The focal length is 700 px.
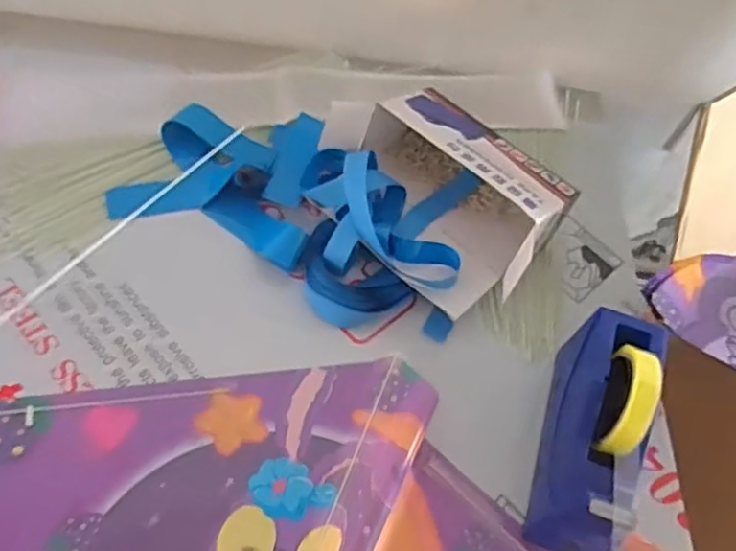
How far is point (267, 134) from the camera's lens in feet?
2.668

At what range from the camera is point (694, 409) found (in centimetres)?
67.8

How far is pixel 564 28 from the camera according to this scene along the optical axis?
0.894 metres

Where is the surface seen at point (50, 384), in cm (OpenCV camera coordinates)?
(-28.5, 9.8, 60.9)

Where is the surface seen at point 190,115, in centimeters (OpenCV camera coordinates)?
(-19.8, -17.6, 78.0)

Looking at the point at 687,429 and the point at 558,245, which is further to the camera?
the point at 558,245

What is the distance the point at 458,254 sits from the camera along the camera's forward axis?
0.694 m

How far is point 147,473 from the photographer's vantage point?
1.892 ft

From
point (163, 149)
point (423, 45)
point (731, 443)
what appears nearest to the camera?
point (731, 443)

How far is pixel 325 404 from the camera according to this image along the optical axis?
2.089 ft

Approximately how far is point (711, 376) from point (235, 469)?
454 millimetres

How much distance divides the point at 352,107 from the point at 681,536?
1.704ft

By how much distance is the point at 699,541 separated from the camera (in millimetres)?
663

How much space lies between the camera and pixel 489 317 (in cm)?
71.9

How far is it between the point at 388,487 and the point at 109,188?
0.431 m

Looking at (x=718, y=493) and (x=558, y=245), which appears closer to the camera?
(x=718, y=493)

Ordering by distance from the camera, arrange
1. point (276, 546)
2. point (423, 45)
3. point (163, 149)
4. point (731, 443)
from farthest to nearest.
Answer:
point (423, 45)
point (163, 149)
point (731, 443)
point (276, 546)

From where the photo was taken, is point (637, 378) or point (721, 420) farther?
point (721, 420)

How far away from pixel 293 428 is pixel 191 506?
11.1 centimetres

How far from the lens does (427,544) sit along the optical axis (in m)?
0.578

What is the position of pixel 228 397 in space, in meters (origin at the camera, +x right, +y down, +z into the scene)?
(-0.128, 0.112, 0.628)

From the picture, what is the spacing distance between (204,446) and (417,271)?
0.262 metres

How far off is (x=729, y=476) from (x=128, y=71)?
806mm
